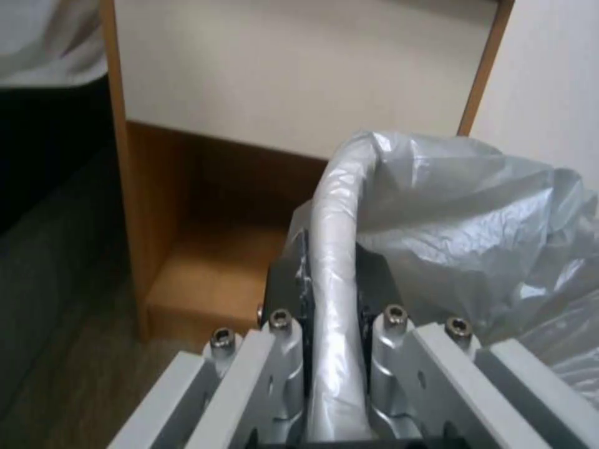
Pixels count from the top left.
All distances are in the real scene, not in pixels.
Q1. How far would I have to move to get from the spot at (336, 84) to the spot at (35, 265) in a straight line? Answer in a sentence.
A1. I get 16.9 inches.

Q2. How far would I have to move to get from the spot at (224, 212) to the spot at (39, 418) in a straight line? Answer in a sentence.
A2. I get 14.3 inches.

Q3. How far would I have to move to get from the spot at (45, 317) to the spot at (298, 100) in a straight line? Answer in a sentence.
A3. I get 17.0 inches.

Q4. Report the depth value at the spot at (298, 100). Answer in a sentence.
A4. I'd say 12.8 inches.

